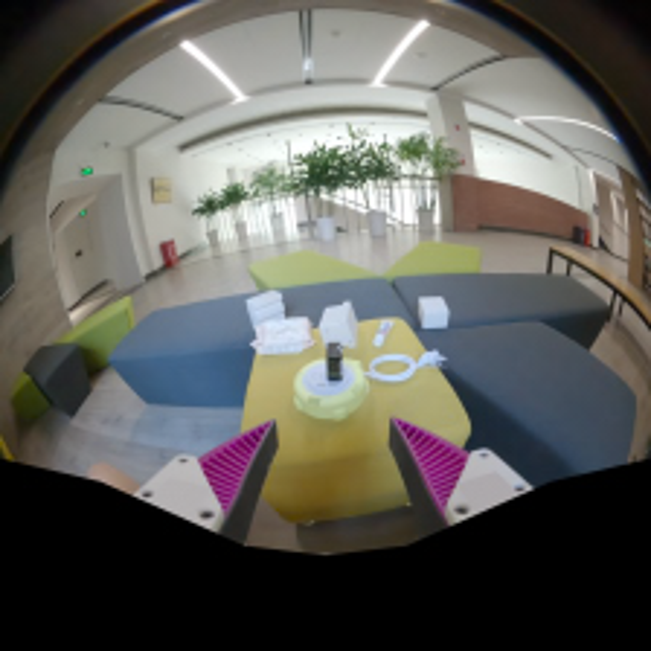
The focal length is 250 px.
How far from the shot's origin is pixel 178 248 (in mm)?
4957

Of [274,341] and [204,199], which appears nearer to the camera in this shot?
[274,341]

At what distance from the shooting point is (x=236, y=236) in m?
5.58

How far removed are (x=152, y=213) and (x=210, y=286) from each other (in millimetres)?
3031

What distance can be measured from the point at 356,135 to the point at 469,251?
339.9 centimetres

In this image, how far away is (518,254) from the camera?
2843 millimetres

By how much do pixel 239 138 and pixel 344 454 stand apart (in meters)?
7.11

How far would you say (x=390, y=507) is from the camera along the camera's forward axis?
18.51 inches

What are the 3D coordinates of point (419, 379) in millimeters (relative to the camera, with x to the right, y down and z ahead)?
(192, 111, 487)

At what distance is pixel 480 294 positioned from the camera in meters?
0.87

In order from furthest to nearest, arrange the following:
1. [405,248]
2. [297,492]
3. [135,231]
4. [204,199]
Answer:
[204,199] > [135,231] > [405,248] > [297,492]

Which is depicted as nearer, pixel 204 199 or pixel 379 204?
pixel 379 204

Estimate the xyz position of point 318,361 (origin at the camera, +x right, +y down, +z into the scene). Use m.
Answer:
(-0.016, 0.076, 0.520)

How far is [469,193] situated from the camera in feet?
12.84

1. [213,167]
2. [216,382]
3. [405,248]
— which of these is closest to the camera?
[216,382]

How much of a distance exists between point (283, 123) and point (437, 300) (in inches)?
243.86

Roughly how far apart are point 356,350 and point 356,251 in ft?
9.67

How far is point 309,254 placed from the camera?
1.63m

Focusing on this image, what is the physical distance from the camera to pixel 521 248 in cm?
313.1

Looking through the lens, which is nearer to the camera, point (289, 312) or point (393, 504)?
point (393, 504)

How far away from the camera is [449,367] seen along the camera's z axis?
22.41 inches

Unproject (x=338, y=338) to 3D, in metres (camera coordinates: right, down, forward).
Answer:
(0.030, 0.032, 0.605)

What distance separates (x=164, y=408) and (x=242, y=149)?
7.38 m
